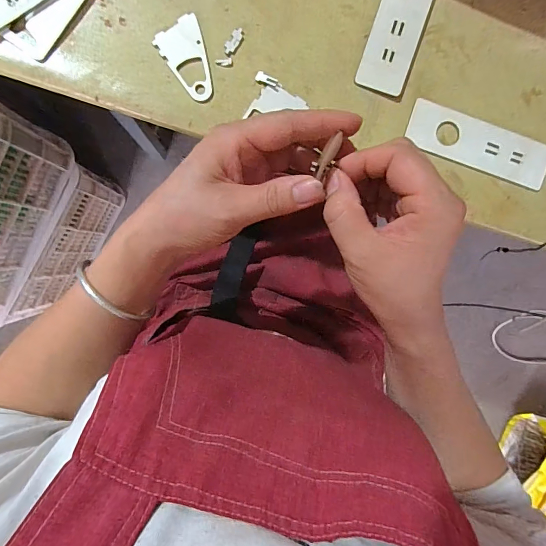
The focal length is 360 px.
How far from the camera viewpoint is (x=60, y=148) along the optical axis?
0.682 meters

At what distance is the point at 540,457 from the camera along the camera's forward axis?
1.123 m

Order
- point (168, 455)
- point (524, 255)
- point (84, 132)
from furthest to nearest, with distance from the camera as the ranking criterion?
point (524, 255) > point (84, 132) > point (168, 455)

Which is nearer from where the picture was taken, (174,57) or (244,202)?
(244,202)

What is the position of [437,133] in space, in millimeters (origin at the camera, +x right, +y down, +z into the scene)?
(160, -136, 365)

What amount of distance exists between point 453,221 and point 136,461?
0.220m

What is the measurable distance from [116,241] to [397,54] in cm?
31.1

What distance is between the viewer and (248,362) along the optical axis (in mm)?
274

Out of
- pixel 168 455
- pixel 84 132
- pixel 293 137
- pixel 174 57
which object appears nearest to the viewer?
pixel 168 455

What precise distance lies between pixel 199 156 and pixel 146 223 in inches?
2.31

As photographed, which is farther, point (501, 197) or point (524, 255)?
point (524, 255)

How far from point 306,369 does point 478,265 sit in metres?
1.093

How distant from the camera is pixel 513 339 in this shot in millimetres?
1138

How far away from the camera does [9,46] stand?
319mm

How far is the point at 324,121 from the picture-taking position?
9.40 inches

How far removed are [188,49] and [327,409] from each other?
1.094 feet

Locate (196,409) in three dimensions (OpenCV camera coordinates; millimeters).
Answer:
(-48, 85, 220)

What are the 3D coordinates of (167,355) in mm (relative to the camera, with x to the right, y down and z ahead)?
(-73, 57, 244)

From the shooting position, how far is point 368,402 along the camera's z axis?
0.268m

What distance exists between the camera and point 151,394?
8.48 inches

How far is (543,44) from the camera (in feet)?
1.224

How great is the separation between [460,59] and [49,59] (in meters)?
0.385
